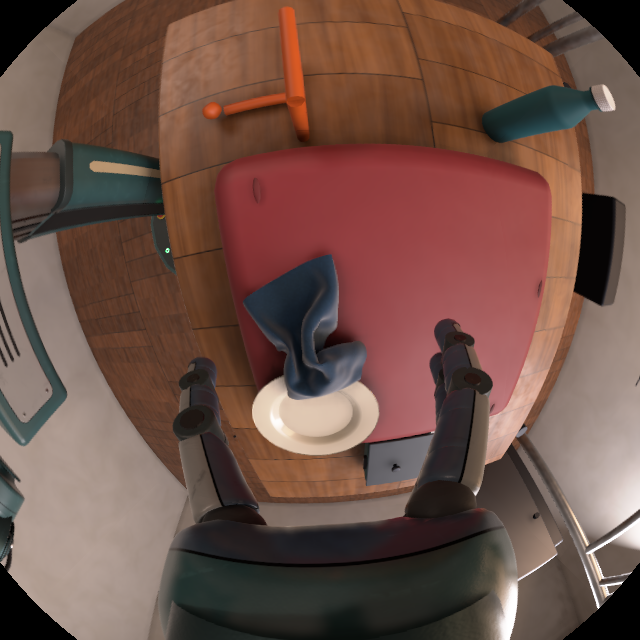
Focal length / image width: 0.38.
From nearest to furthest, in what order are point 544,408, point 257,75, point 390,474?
point 257,75, point 390,474, point 544,408

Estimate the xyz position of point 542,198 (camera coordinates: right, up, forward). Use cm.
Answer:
(30.5, 16.7, 20.0)

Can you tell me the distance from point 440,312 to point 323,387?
167 millimetres

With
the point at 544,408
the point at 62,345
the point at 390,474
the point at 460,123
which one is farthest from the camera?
the point at 544,408

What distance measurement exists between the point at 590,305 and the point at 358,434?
7.521 ft

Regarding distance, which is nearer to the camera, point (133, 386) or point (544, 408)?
point (133, 386)

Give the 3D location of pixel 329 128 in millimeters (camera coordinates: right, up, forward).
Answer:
(12, 248, 245)

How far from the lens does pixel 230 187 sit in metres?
0.214

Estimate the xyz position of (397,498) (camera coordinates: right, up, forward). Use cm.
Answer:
(84.8, -195.2, 204.9)

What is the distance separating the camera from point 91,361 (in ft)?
4.296

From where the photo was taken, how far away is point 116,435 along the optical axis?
4.619ft

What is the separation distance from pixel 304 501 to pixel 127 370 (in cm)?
215.9

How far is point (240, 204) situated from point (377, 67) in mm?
285

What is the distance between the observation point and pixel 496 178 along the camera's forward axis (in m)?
0.199

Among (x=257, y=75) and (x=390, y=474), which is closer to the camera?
(x=257, y=75)

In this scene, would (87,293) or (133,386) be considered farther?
(133,386)

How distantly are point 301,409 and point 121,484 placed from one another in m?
2.353

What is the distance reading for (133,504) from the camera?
127.9 centimetres

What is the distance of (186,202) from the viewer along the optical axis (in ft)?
0.921

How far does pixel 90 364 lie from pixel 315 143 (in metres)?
2.186

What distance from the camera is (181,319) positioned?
3.970 feet

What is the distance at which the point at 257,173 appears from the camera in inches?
8.23

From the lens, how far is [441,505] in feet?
0.110
